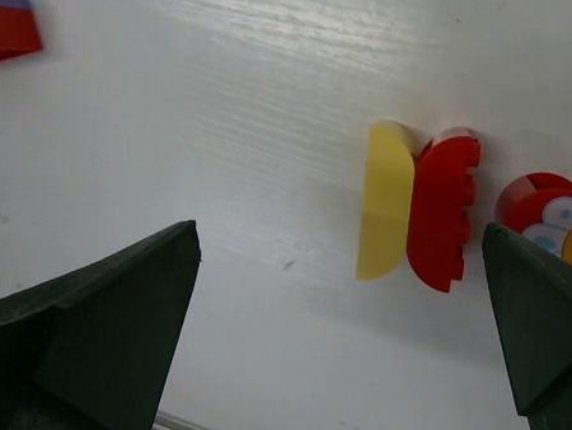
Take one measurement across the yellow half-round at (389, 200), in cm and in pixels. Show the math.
True size ≈ 1.9 cm
Endpoints: (362, 198), (411, 203)
Apparent size = sqrt((411 - 362)^2 + (203 - 198)^2) = 49 px
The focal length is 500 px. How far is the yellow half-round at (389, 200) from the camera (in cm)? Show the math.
Distance from the camera = focal length * true size / apparent size = 500 * 1.9 / 49 = 19.4 cm
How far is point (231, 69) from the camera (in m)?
0.229
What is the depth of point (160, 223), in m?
0.251
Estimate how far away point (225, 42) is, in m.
0.227
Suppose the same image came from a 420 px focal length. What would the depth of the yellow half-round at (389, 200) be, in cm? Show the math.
Distance from the camera = focal length * true size / apparent size = 420 * 1.9 / 49 = 16.3 cm
